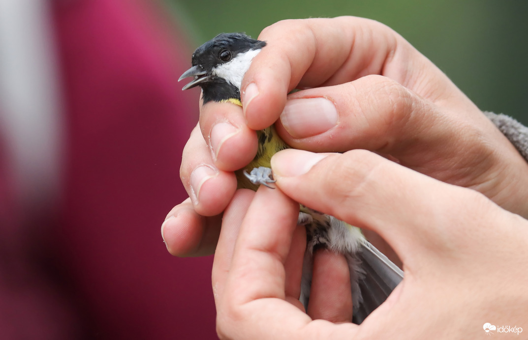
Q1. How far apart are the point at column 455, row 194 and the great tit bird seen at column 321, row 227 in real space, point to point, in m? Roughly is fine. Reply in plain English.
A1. Straight-line distance, the point at column 455, row 194 to the great tit bird seen at column 321, row 227: 0.07 m.

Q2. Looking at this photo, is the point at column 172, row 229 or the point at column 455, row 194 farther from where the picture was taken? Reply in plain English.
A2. In terms of distance to the camera, between the point at column 172, row 229 and the point at column 455, row 194 the larger belongs to the point at column 172, row 229.

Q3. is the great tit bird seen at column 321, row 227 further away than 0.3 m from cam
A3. No

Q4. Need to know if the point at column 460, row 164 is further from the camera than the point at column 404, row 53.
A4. No

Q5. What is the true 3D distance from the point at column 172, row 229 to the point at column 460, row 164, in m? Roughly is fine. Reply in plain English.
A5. The 3D distance between the point at column 172, row 229 and the point at column 460, row 164 comes to 0.10 m.

